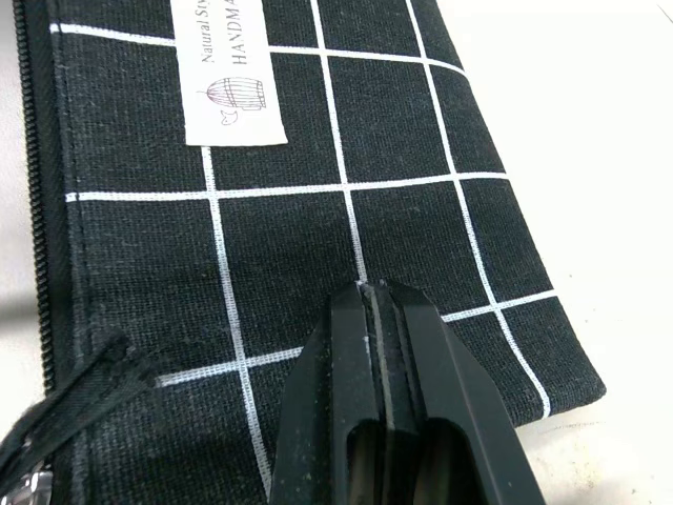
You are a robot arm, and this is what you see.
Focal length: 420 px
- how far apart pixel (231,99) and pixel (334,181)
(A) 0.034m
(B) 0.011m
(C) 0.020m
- (A) 0.034m
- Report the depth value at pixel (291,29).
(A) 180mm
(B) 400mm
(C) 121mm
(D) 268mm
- (C) 121mm
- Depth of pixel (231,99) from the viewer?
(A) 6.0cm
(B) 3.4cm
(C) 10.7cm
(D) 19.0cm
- (C) 10.7cm
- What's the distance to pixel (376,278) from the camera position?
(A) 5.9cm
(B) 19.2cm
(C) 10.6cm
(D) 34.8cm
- (C) 10.6cm
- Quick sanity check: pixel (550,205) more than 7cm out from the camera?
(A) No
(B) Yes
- (B) Yes
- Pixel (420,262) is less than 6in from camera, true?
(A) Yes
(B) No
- (A) Yes
